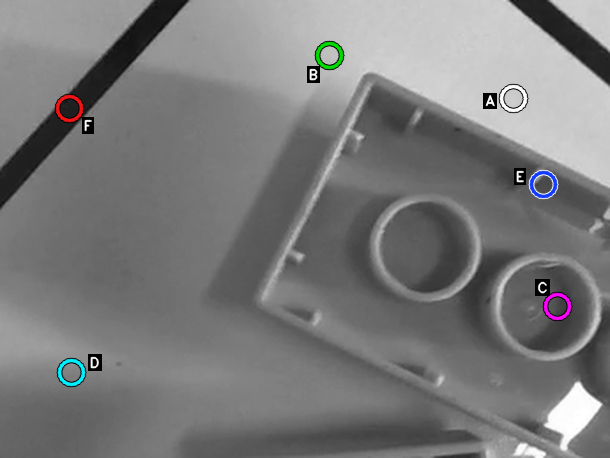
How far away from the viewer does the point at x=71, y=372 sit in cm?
9.3 centimetres
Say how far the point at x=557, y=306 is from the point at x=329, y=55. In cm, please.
4.5 centimetres
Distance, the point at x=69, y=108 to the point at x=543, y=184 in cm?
6.4 centimetres
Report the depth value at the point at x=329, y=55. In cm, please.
9.9 centimetres
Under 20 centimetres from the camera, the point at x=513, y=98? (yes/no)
Yes
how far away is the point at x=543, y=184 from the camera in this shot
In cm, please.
8.7 centimetres
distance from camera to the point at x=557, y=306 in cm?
8.7 centimetres
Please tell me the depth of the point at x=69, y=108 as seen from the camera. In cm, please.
9.9 centimetres
